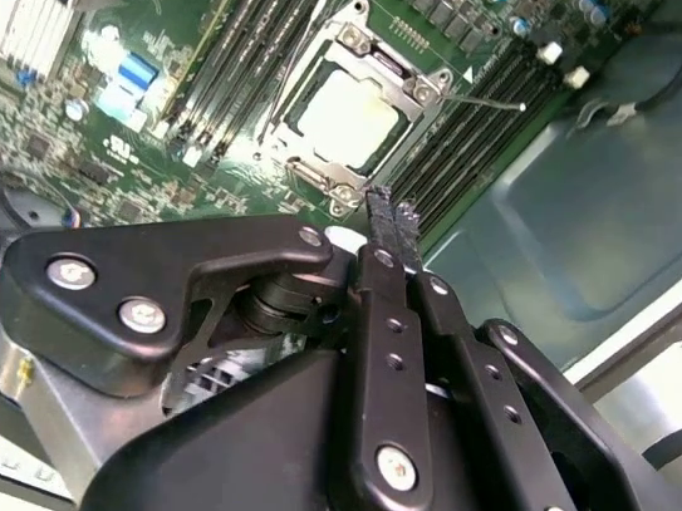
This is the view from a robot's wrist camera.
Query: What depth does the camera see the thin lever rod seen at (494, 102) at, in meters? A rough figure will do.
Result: about 0.26m
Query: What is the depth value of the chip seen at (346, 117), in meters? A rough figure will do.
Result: about 0.26m
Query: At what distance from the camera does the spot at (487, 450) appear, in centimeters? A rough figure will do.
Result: about 8cm
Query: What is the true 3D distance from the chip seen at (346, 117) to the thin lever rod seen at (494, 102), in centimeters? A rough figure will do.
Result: about 8cm
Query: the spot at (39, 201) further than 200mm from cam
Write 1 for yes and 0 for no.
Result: 1
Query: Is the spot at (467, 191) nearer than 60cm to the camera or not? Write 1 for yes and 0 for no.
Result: 1
